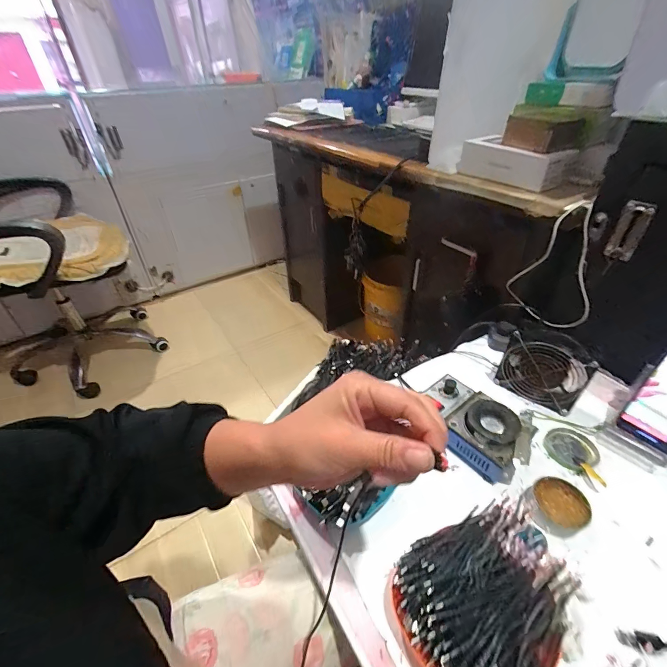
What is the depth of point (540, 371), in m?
0.526
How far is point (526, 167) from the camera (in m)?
0.630
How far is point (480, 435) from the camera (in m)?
0.472
